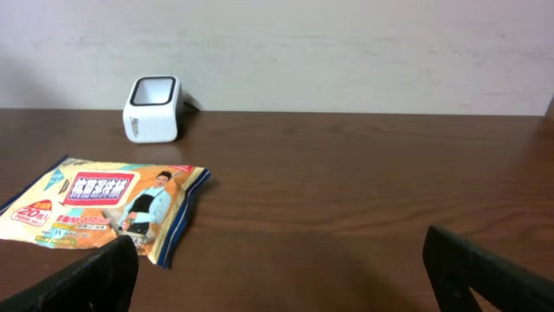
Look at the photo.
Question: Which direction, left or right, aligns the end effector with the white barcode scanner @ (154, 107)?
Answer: Left, that's it.

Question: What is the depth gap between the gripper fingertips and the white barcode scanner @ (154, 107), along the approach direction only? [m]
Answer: 0.385m or so.

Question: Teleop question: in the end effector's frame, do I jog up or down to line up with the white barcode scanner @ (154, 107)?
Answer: Shift down.

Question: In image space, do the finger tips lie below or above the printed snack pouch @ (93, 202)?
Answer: The finger tips appear below the printed snack pouch @ (93, 202) in the frame.

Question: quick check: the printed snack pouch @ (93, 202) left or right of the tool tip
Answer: The printed snack pouch @ (93, 202)? left.

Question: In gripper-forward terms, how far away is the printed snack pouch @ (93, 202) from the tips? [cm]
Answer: About 18.4cm along the axis.

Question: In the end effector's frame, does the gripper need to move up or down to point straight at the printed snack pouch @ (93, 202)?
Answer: It's down in the gripper's frame.

